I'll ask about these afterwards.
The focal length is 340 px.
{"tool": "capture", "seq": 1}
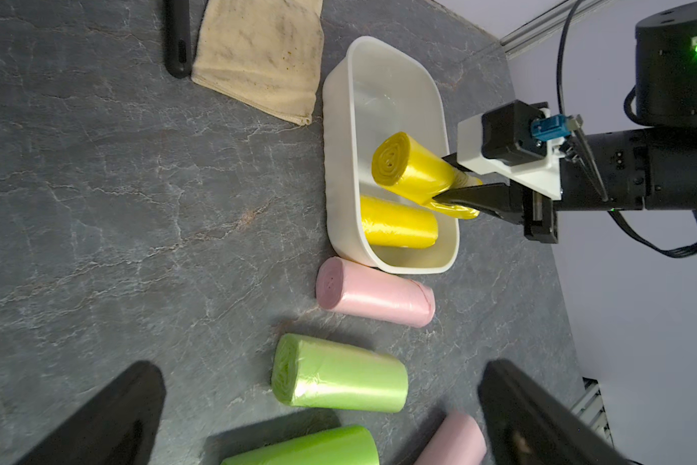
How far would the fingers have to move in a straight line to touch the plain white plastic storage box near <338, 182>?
Close to 254mm.
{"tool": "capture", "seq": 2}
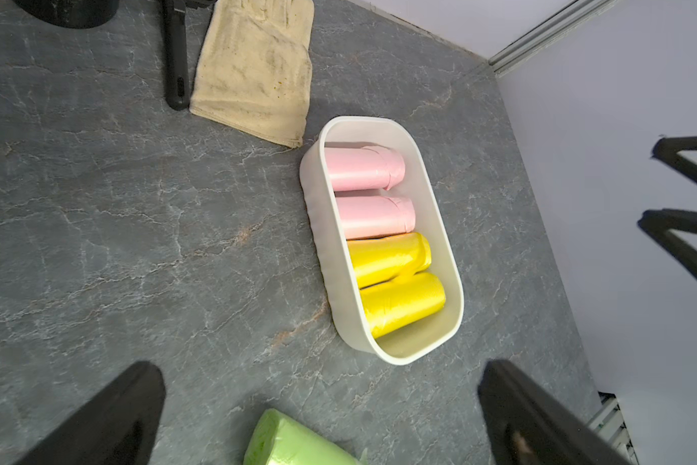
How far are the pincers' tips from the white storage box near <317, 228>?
That's about 275mm.
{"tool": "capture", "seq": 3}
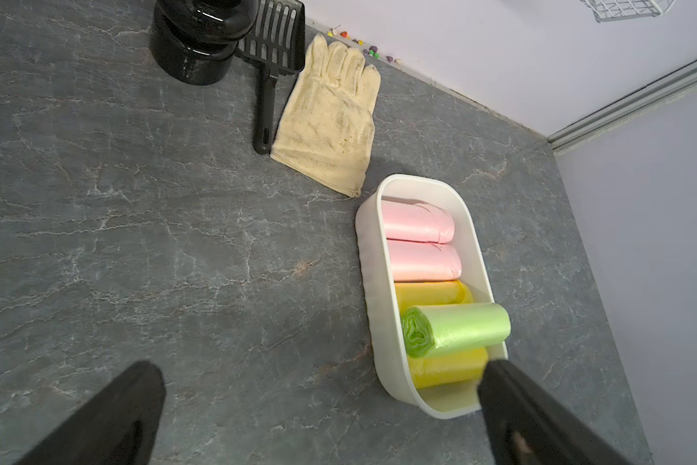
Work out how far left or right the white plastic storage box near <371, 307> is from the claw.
Should be 66mm right.
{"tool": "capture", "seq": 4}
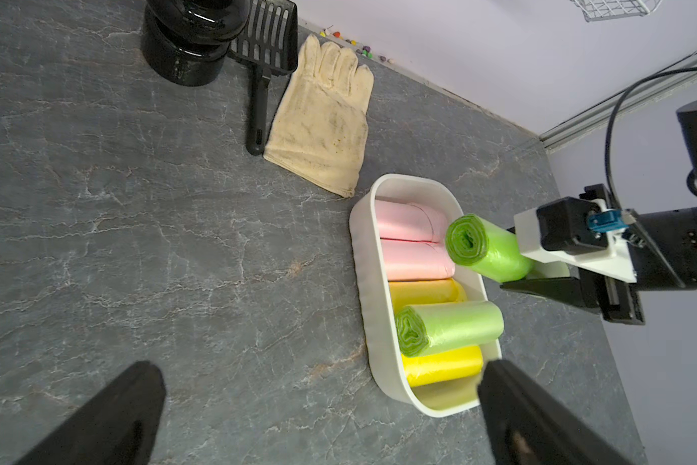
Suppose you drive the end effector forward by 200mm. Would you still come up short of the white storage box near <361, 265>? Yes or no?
Yes.
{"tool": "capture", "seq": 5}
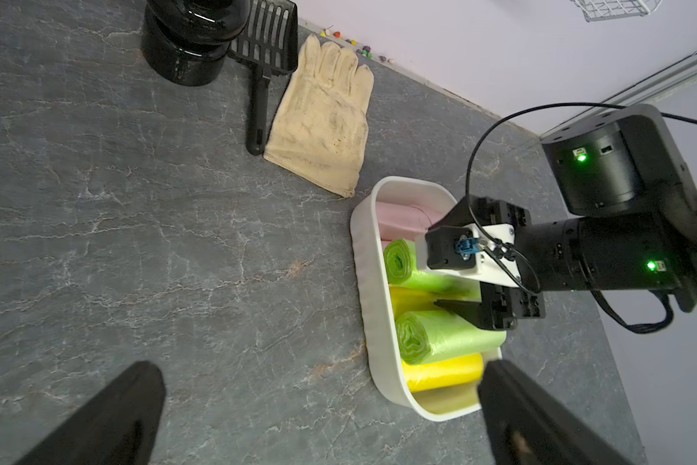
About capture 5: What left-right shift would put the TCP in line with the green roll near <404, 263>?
Close to 94mm right.
